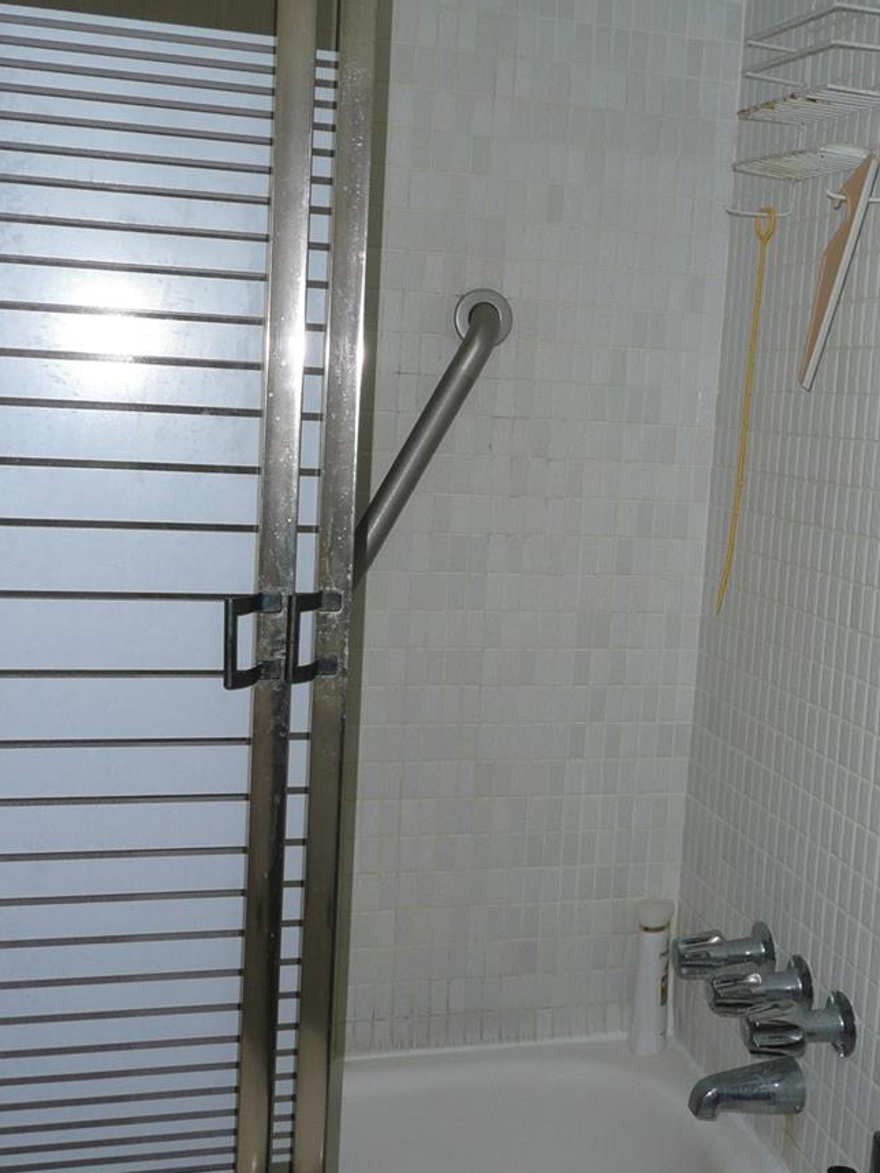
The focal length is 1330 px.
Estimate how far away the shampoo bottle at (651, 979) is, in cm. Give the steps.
Edges: (657, 902), (646, 1055)
Physical size ≈ 22.2 cm
Size in the image = √((657 − 646)² + (1055 − 902)²) = 153 px
Depth = focal length × physical size ÷ size in the image = 1330 × 22.2 ÷ 153 = 193.0 cm
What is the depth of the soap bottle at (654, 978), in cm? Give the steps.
Edges: (654, 902), (647, 1055)
Physical size ≈ 22.2 cm
Size in the image = √((654 − 647)² + (1055 − 902)²) = 153 px
Depth = focal length × physical size ÷ size in the image = 1330 × 22.2 ÷ 153 = 193.0 cm
